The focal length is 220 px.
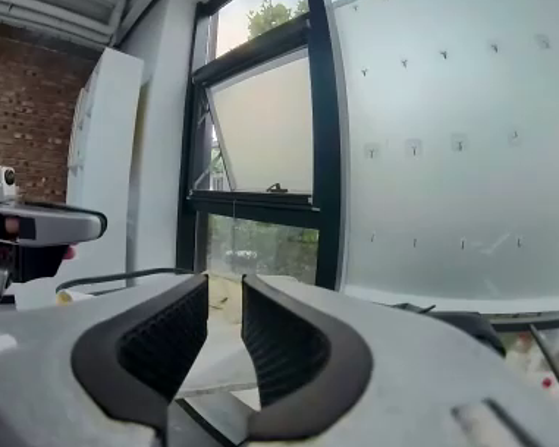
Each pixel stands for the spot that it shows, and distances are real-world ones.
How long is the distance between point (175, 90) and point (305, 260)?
3.993 feet

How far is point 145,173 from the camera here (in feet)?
3.45

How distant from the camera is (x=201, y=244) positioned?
4.597 ft

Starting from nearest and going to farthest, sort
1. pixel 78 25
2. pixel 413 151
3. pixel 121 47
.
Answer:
pixel 413 151, pixel 78 25, pixel 121 47

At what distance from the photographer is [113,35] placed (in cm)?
108.0

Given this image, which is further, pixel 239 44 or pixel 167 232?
pixel 167 232

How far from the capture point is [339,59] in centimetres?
74.4

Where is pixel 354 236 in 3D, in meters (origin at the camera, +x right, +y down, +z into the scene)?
(0.280, 0.054, 0.861)

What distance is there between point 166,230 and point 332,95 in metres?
1.13

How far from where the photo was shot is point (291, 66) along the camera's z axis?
3.061 ft

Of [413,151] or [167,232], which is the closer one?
[413,151]

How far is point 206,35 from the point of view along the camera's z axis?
113.4 centimetres

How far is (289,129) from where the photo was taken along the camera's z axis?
101.2 centimetres

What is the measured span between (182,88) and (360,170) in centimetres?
115.1

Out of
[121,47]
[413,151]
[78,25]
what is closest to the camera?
[413,151]

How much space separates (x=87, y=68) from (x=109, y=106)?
1258 millimetres

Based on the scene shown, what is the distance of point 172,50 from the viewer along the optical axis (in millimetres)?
994

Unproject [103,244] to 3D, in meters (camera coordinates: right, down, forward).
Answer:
(-0.871, 0.152, 0.926)

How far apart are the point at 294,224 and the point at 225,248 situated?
57.7 centimetres

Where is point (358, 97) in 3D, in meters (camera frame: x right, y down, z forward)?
(0.329, -0.466, 0.771)

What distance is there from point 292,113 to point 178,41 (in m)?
0.94

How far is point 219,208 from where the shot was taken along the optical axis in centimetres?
112.7

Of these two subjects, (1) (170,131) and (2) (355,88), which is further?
(1) (170,131)
